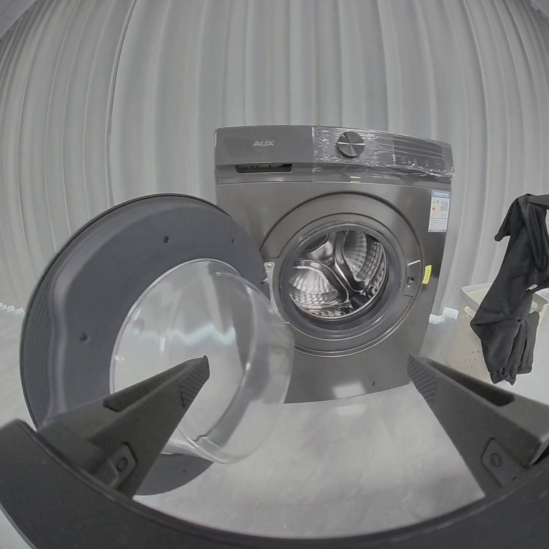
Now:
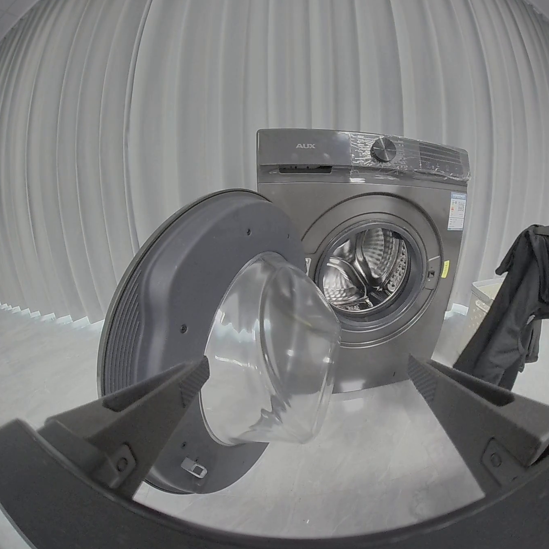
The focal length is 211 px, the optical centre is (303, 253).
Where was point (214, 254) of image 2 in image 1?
[117, 263]
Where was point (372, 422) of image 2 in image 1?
[348, 434]
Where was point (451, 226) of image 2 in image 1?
[432, 227]
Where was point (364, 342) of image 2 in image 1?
[341, 350]
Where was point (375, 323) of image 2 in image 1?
[353, 330]
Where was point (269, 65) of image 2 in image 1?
[247, 63]
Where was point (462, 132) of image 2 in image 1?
[453, 128]
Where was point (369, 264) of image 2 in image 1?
[351, 267]
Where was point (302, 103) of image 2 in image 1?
[281, 101]
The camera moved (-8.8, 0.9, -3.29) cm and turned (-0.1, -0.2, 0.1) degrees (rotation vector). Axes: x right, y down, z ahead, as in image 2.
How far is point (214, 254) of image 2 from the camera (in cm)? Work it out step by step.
In image 1: (117, 263)
Lens distortion: too large to triangulate
Depth ≈ 19.0 cm
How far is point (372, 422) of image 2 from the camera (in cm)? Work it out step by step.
In image 1: (348, 434)
Lens distortion: too large to triangulate
Depth ≈ 56.9 cm
